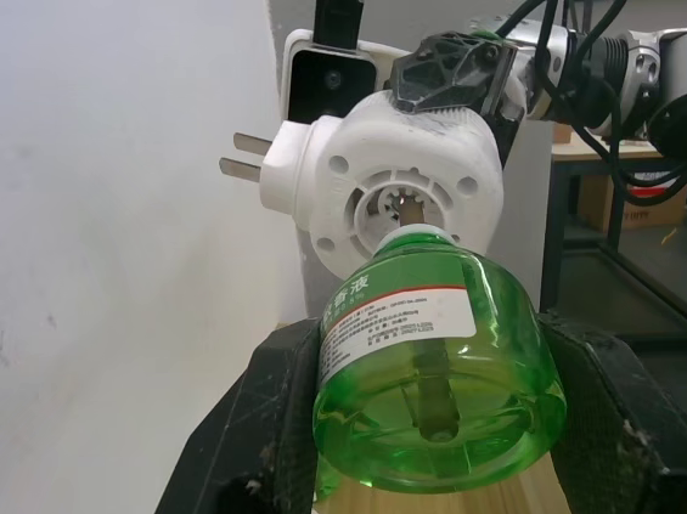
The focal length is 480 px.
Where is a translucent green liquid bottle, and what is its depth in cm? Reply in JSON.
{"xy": [441, 400], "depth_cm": 7.1}
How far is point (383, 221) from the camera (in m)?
0.140
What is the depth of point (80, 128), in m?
0.248
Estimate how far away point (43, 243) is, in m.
0.222
